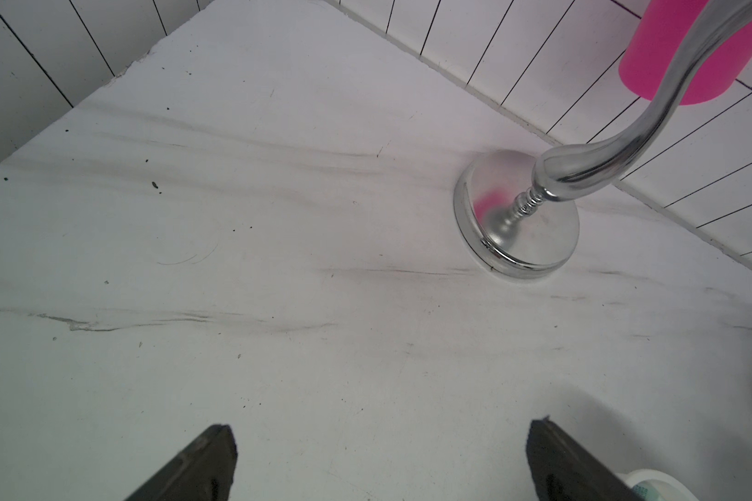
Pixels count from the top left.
After a 50 centimeters push forward along its pointing axis, is the end effector still shy of the chrome stand located at (518, 234)? Reply YES or NO.
NO
Do I correct left or right to get aligned with the chrome stand located at (518, 234)?
Right
